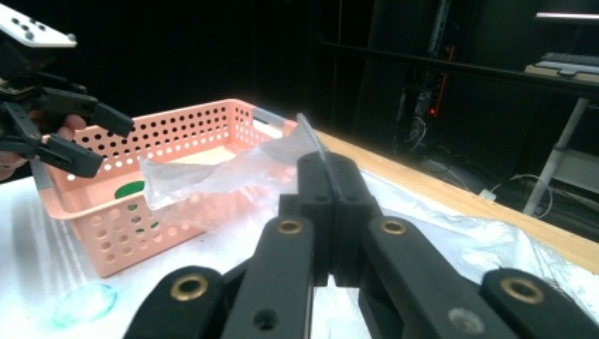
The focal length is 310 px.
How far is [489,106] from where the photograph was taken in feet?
5.427

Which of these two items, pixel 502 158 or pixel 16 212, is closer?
pixel 16 212

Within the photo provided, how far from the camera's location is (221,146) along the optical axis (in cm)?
55.4

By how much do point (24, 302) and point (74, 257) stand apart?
0.054 meters

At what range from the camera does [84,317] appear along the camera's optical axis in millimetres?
258

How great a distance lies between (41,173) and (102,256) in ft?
0.361

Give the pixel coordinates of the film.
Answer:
[212,181]

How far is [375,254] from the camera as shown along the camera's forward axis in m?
0.067

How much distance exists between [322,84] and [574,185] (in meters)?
1.235

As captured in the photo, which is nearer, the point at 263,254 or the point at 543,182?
the point at 263,254

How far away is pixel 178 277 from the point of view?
0.189 ft

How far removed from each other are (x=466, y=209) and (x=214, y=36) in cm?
108.0

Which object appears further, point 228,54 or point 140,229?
point 228,54

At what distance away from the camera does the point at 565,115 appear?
51.98 inches

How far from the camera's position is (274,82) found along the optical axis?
57.11 inches

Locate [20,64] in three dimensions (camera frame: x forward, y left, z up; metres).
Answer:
(0.250, 0.228, 0.086)

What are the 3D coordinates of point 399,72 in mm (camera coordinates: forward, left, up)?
(1578, -516, 497)

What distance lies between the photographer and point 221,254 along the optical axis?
0.325 meters
